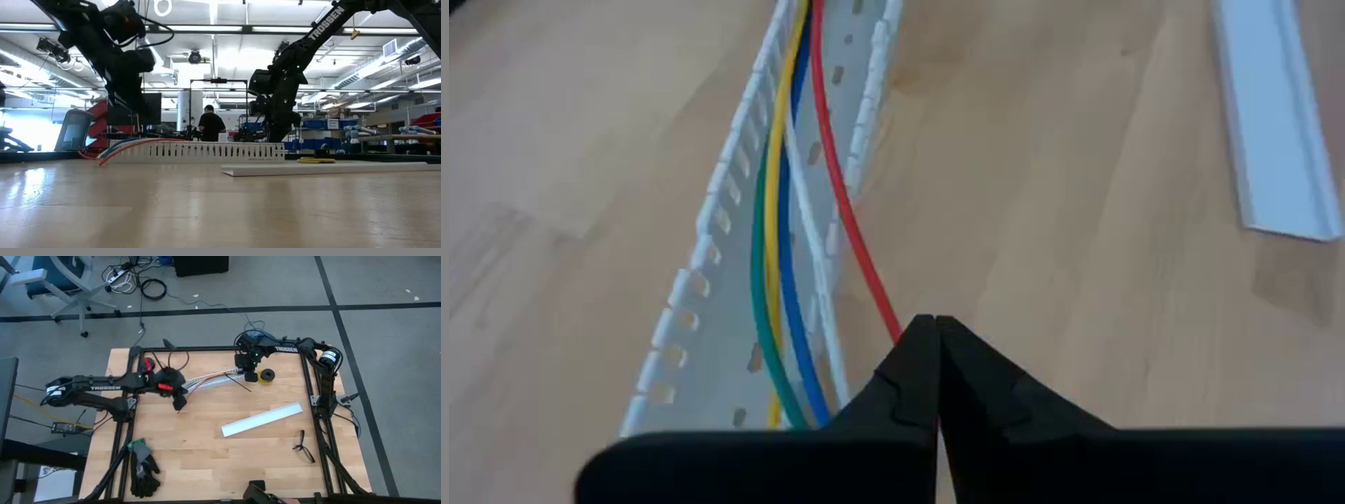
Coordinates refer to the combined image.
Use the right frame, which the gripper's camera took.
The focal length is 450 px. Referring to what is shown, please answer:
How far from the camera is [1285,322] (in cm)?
23.2

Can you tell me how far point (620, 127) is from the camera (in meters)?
0.217

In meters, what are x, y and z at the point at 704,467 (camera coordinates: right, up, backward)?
(-0.015, -0.017, -0.035)

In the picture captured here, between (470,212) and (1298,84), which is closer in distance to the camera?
(470,212)

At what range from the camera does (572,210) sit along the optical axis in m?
0.201

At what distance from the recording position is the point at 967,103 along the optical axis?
0.248 m

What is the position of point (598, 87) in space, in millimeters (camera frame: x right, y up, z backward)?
(-149, 83, -222)

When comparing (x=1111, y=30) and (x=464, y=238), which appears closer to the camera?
(x=464, y=238)

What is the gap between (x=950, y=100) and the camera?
0.812 feet

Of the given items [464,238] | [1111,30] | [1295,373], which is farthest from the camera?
[1111,30]

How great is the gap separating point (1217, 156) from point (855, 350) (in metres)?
0.234

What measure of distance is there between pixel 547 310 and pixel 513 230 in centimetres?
4.1

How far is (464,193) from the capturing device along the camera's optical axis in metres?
0.197

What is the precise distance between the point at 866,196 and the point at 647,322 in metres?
0.112

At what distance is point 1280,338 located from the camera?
9.02 inches

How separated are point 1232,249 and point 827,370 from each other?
8.75 inches

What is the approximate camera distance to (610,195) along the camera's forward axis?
206 mm
